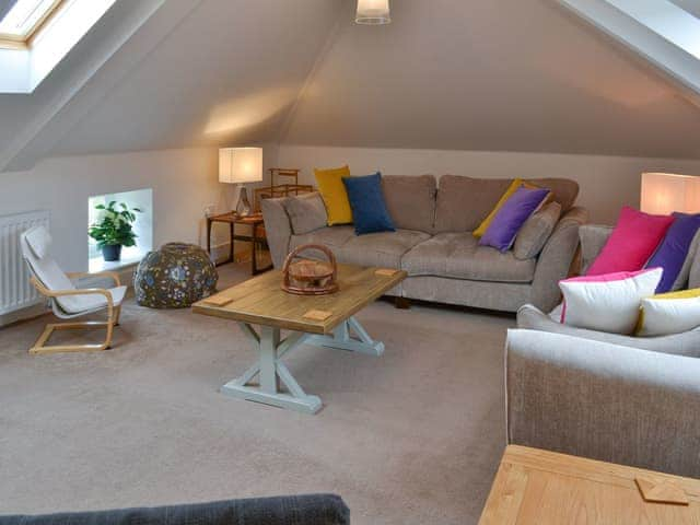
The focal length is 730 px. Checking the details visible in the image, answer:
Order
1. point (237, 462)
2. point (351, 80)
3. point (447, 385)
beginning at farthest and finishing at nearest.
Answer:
1. point (351, 80)
2. point (447, 385)
3. point (237, 462)

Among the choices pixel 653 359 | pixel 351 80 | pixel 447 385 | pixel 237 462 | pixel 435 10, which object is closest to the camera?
pixel 653 359

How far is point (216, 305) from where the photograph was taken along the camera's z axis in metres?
3.53

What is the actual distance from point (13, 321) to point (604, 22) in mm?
3914

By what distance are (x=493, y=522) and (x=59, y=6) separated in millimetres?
3389

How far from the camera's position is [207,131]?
233 inches

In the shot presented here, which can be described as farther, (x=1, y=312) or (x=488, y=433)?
(x=1, y=312)

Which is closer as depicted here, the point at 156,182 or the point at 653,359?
the point at 653,359

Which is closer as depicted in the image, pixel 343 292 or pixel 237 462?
pixel 237 462

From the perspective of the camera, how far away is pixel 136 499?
8.59 ft

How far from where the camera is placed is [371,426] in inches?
129

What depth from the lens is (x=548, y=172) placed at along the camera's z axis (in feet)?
20.6

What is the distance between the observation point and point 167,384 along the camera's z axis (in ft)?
12.1

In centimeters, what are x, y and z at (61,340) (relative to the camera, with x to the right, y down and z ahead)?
(-169, 46, 429)

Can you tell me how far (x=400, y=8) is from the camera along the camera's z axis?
516 centimetres

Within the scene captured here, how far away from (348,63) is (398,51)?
493mm

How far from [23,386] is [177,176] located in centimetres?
266

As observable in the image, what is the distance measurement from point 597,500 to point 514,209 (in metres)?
3.49

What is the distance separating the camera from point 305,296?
3.76 m

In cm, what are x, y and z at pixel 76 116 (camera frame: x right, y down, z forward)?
(-162, -86, 432)

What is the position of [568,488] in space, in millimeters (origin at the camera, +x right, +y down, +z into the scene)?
(518, 536, 1739)

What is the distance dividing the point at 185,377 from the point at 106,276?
4.07 feet

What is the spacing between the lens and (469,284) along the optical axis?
499cm
